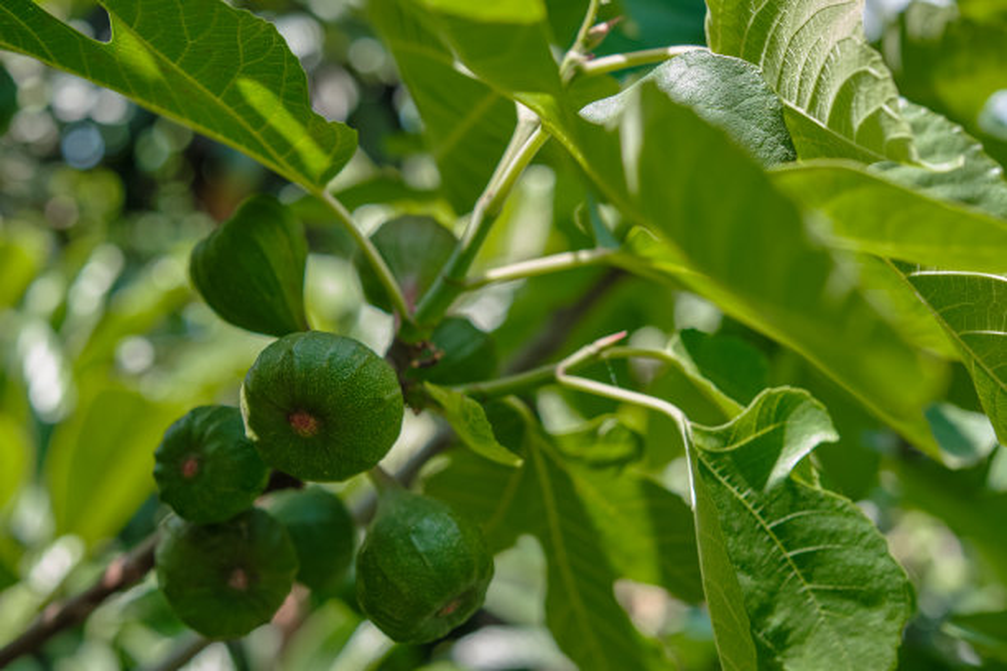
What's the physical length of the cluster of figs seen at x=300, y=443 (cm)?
12.4 cm
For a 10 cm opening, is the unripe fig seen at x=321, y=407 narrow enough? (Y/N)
Y
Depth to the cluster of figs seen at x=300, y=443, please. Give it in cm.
38.5 cm
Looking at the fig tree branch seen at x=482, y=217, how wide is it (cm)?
0.7 cm
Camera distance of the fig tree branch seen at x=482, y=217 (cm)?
42.7 cm
